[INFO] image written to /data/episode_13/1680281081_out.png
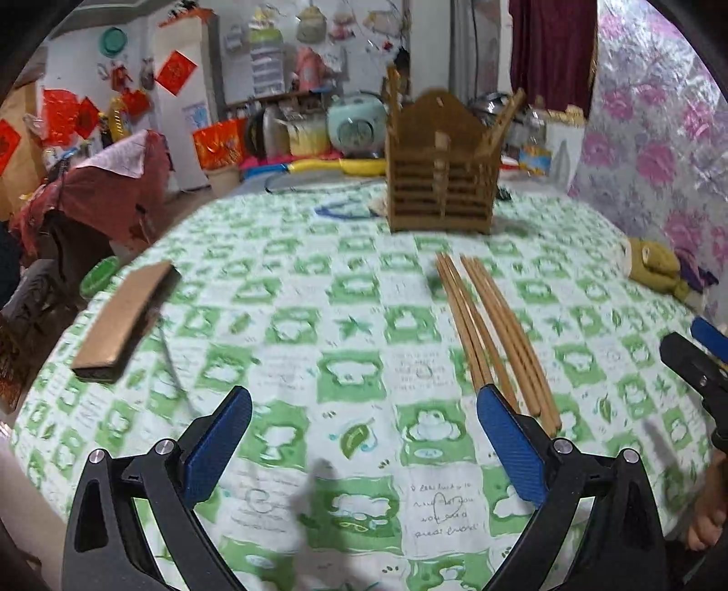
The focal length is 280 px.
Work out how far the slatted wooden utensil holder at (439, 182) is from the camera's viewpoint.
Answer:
31.5 cm
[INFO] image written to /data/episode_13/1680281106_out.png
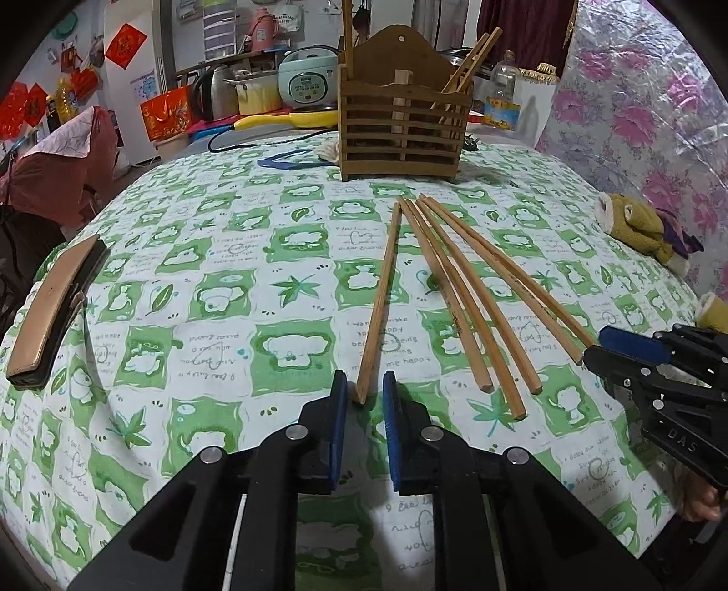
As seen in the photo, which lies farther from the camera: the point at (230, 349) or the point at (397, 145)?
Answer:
the point at (397, 145)
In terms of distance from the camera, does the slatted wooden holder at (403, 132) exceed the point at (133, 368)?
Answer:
yes
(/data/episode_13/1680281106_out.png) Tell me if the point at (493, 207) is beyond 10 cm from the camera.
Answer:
yes
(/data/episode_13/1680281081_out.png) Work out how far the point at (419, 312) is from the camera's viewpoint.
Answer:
23.5 cm
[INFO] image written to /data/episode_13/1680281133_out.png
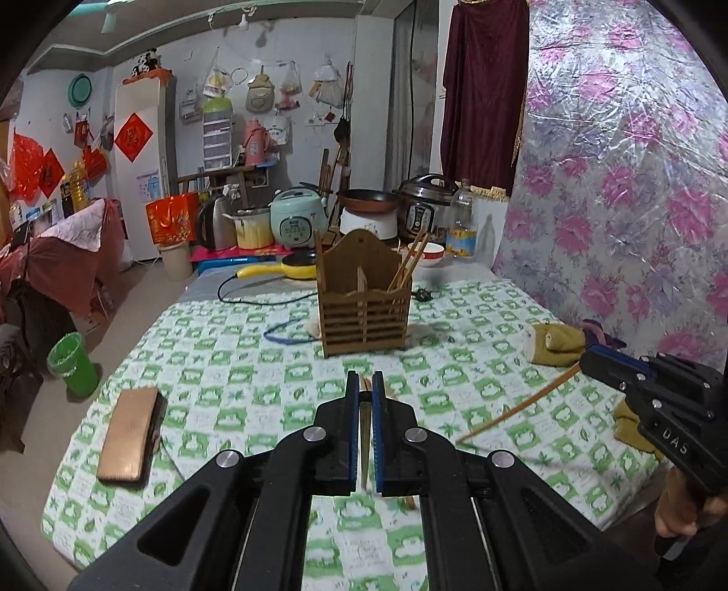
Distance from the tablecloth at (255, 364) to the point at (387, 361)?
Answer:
21.9 cm
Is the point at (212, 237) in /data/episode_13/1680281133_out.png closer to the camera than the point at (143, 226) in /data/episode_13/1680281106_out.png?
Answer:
no
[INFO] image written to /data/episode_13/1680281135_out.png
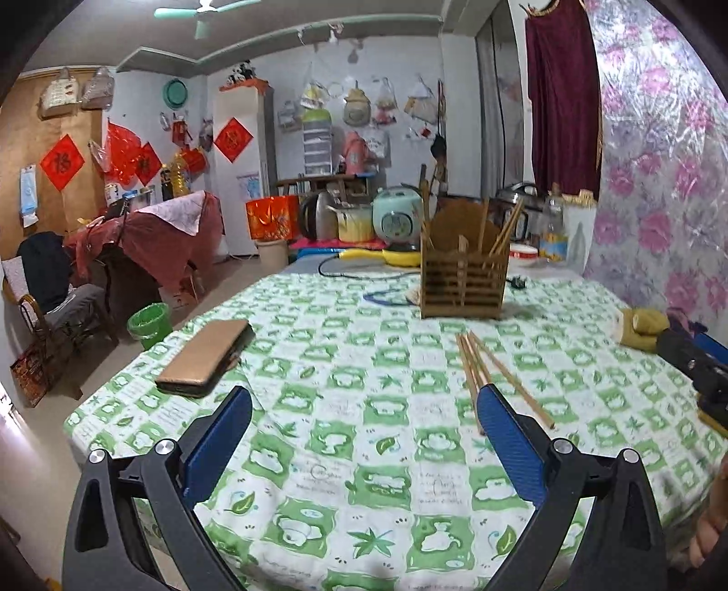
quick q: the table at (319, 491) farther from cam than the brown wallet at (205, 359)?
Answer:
no
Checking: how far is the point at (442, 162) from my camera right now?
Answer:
217.3 cm
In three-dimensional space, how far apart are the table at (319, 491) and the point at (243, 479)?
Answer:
6.2 cm
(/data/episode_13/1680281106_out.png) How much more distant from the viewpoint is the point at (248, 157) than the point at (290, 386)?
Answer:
24.0 cm
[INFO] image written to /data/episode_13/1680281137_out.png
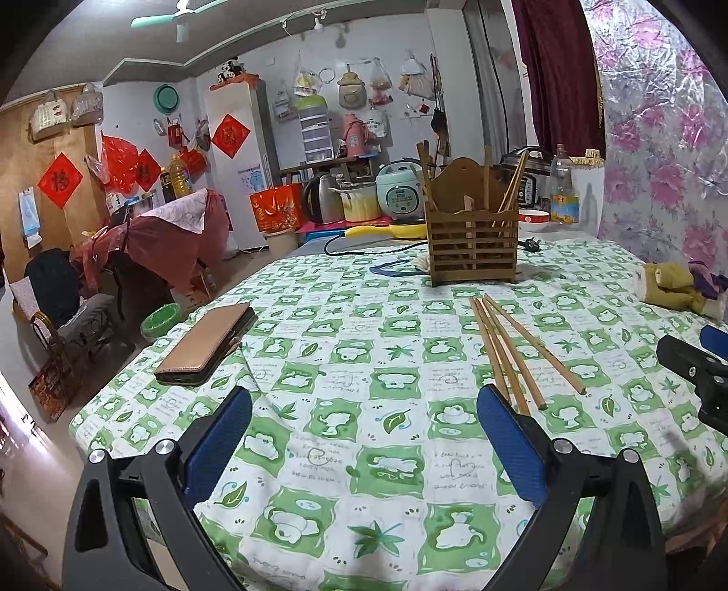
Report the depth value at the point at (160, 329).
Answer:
110.4 cm
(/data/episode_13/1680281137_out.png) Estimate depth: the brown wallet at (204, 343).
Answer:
30.5 cm
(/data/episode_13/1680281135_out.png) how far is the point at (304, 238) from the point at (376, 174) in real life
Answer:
130.1 cm
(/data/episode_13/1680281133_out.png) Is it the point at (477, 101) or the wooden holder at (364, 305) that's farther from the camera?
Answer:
the point at (477, 101)
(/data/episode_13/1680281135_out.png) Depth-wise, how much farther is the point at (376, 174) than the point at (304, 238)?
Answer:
93.9 cm
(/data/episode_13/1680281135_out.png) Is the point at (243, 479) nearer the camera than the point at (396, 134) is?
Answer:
yes
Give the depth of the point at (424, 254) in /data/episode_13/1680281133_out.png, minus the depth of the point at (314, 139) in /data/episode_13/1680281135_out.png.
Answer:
-110.3 cm
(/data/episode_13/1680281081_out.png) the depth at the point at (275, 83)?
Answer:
149.2 cm
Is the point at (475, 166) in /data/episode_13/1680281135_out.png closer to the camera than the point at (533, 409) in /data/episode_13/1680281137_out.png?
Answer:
no
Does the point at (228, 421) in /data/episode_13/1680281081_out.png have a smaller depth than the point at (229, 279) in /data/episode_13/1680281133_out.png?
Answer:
yes
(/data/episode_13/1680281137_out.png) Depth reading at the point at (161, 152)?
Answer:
191.4 cm
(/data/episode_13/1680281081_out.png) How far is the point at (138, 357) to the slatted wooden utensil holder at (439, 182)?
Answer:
37.6 cm
